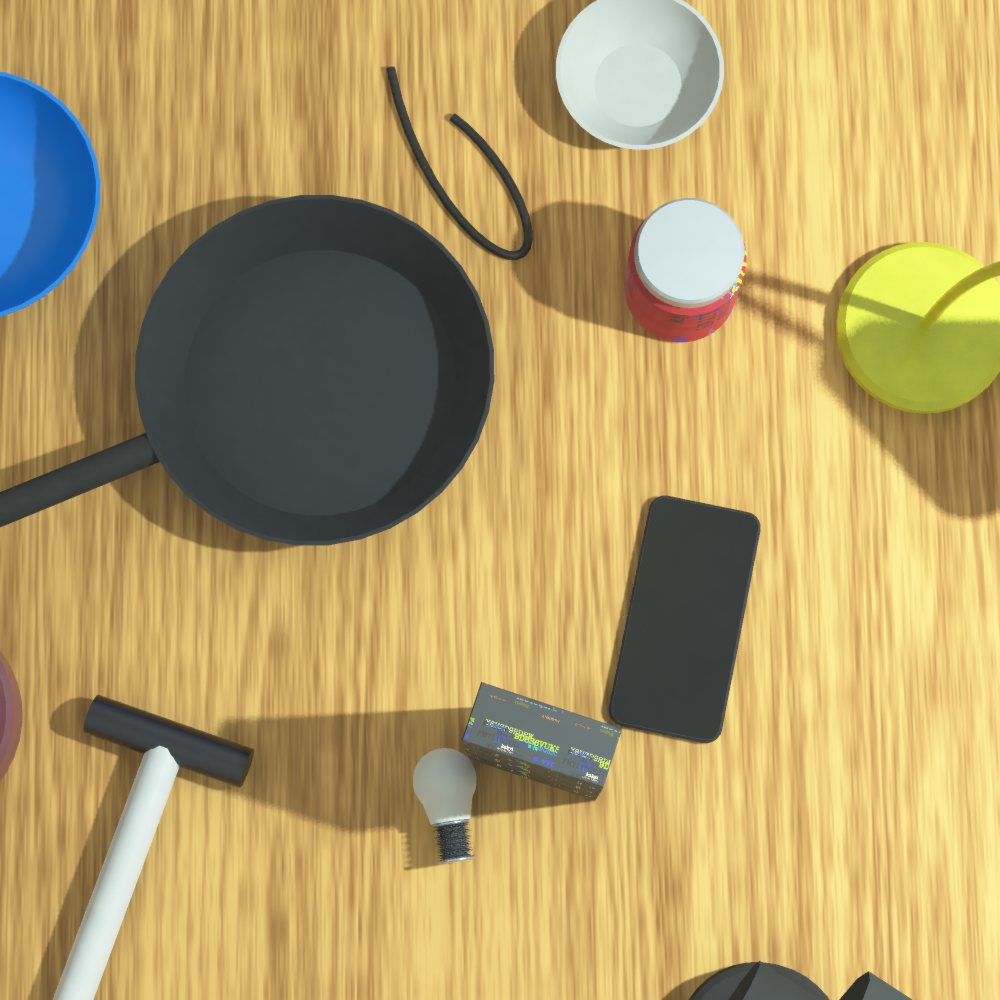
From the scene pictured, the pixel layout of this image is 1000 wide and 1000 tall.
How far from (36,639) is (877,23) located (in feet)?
2.366

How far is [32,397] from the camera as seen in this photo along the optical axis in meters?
1.590

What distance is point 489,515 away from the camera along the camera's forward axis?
61.89 inches

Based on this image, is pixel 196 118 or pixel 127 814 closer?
pixel 127 814

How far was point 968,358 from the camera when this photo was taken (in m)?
1.568

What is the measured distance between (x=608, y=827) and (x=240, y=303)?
43.6 centimetres

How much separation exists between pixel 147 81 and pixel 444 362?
29.2cm

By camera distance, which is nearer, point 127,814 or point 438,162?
point 127,814

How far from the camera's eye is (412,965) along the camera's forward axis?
1.521 metres

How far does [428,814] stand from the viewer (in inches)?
59.52

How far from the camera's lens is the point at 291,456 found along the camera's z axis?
5.173 ft

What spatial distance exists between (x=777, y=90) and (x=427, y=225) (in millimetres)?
262

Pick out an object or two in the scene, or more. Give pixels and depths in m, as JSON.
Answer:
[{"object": "hammer", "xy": [138, 821], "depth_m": 1.515}, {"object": "jar", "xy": [685, 270], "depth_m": 1.496}]

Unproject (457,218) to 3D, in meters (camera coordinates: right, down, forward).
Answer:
(-0.029, -0.194, 1.602)

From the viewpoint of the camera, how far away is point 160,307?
1559 mm

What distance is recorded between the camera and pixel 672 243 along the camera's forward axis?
1.499 meters

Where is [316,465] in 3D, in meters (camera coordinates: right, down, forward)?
(-0.125, -0.023, 1.575)
